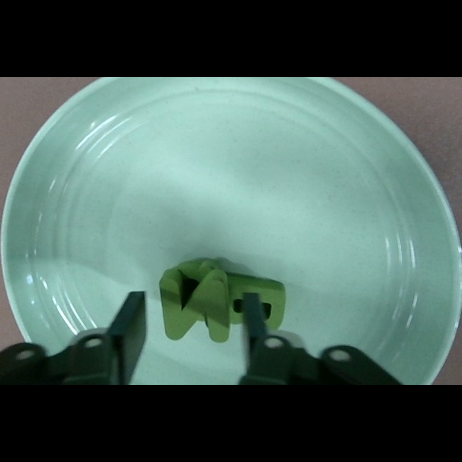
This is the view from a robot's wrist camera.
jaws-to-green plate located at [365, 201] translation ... 7.5 cm to the right, 5.6 cm up, 0.1 cm forward
